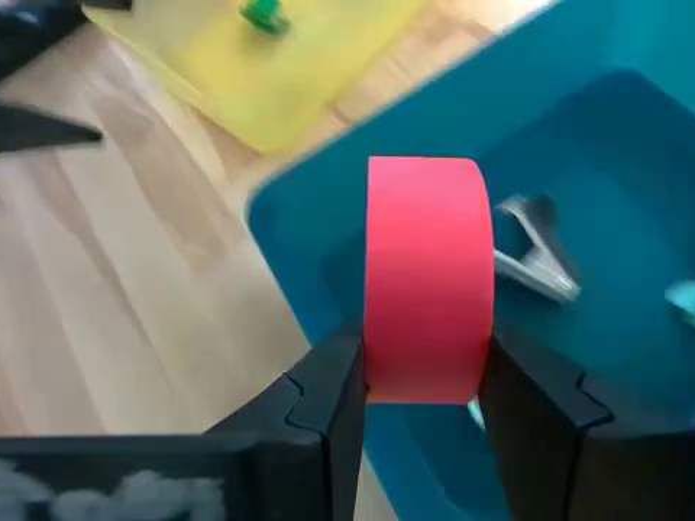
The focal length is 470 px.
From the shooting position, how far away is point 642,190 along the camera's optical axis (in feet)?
0.806

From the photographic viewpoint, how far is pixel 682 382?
8.03 inches

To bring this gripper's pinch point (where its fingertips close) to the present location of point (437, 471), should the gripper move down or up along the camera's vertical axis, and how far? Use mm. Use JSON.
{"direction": "down", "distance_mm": 83}

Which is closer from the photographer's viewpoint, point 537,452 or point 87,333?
point 537,452

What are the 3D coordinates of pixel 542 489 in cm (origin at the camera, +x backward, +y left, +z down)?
(-7.4, -3.2, 3.7)

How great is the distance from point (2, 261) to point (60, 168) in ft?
0.277

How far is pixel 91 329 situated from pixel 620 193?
0.337 meters

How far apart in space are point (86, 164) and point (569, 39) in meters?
0.366

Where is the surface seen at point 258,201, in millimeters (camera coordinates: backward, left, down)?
(-241, 44, -29)

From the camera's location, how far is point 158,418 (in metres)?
0.281

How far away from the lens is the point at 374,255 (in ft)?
0.306

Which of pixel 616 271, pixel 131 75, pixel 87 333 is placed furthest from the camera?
pixel 131 75

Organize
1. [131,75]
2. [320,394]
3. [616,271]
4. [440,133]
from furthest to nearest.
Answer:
[131,75] > [440,133] > [616,271] > [320,394]

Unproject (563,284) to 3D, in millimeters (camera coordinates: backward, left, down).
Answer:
(-226, -107, 12)

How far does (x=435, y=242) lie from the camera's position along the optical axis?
0.093 m

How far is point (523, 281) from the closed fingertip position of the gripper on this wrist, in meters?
0.143

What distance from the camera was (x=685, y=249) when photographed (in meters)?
0.226

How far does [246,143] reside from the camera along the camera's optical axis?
1.127 feet

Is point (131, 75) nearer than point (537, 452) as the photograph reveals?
No

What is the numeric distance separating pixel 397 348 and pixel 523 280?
15.9cm

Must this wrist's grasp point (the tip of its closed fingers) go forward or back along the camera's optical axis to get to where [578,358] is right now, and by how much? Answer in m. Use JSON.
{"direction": "forward", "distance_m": 0.114}

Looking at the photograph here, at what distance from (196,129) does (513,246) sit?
25.7 centimetres

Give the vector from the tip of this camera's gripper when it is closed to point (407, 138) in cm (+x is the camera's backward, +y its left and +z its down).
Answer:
(-14.9, -1.4, -8.5)

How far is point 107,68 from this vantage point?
1.453 ft

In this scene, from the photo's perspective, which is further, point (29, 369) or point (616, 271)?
point (29, 369)

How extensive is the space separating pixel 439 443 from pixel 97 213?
0.297m

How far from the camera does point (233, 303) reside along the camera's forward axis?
11.71 inches
